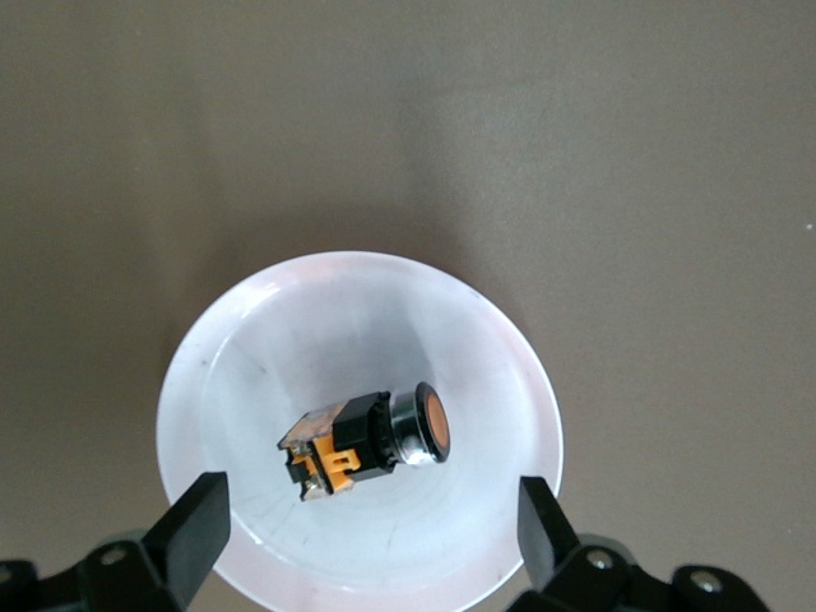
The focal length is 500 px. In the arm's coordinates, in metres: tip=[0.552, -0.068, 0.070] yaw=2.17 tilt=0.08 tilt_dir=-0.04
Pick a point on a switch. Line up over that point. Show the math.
Switch: at (371, 440)
Where the gripper would land: (387, 441)
Gap right in the image ≈ -0.006 m
Gap up in the image ≈ 0.000 m
Image right, in the arm's axes = (cos(yaw), sin(yaw)) = (cos(2.17), sin(2.17)) = (-0.564, 0.826)
Image up, in the arm's axes = (-sin(yaw), cos(yaw)) = (-0.826, -0.564)
Move = gap right × image right + gap up × image up = -0.006 × (-0.564, 0.826) + 0.000 × (-0.826, -0.564) = (0.003, -0.005) m
Goal = tip + move = (0.552, -0.068) + (0.003, -0.005) = (0.555, -0.073) m
Length of the move = √(0.003² + (-0.005)²) = 0.006 m
Lined up to begin with (within 0.02 m)? 0.006 < 0.02, so yes
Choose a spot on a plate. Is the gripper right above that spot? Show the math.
Plate: at (216, 358)
Where the gripper would land: (387, 441)
Gap right in the image ≈ -0.083 m
Gap up in the image ≈ 0.024 m
Image right, in the arm's axes = (cos(yaw), sin(yaw)) = (cos(2.17), sin(2.17)) = (-0.564, 0.826)
Image up, in the arm's axes = (-sin(yaw), cos(yaw)) = (-0.826, -0.564)
Move = gap right × image right + gap up × image up = -0.083 × (-0.564, 0.826) + 0.024 × (-0.826, -0.564) = (0.027, -0.082) m
Goal = tip + move = (0.552, -0.068) + (0.027, -0.082) = (0.579, -0.150) m
Length of the move = √(0.027² + (-0.082)²) = 0.086 m
Lined up (within 0.02 m)? 0.086 ≥ 0.02, so no
